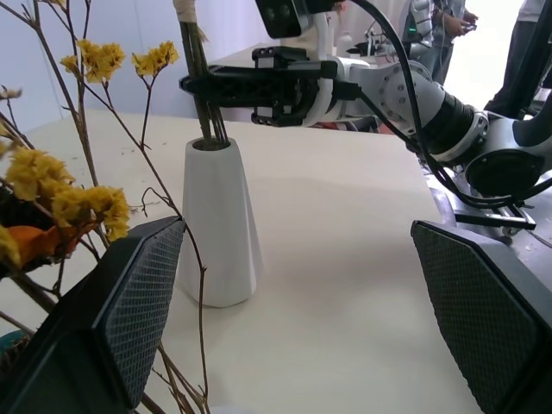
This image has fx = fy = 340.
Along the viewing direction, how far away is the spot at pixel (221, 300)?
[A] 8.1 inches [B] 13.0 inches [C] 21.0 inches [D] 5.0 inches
B
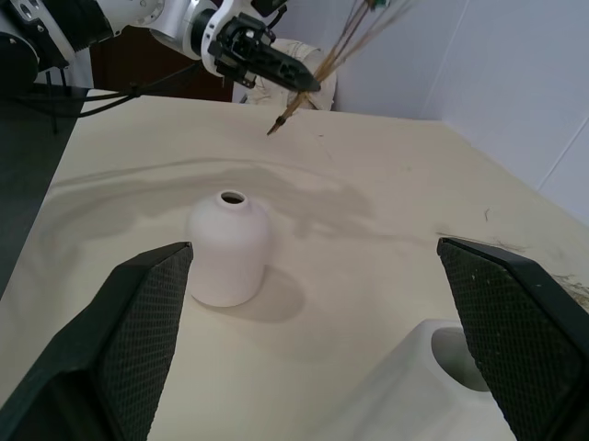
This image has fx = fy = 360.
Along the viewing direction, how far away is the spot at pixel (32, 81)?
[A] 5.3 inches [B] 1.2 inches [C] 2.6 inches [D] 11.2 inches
D
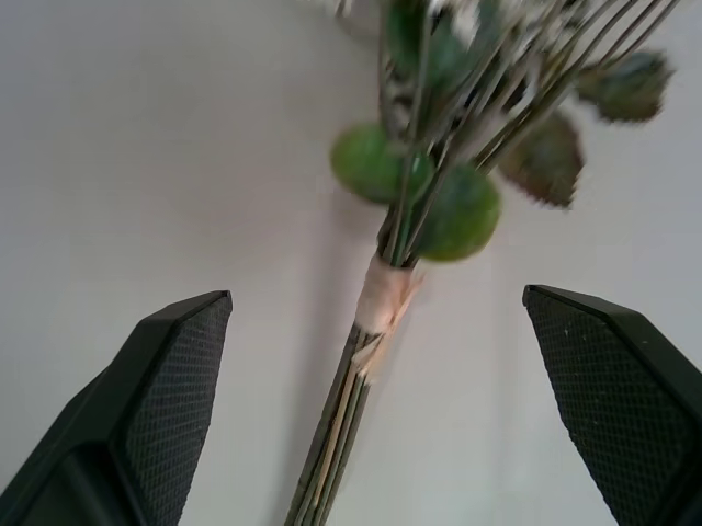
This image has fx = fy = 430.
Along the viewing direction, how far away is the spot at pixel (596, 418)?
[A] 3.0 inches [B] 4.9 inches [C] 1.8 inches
A
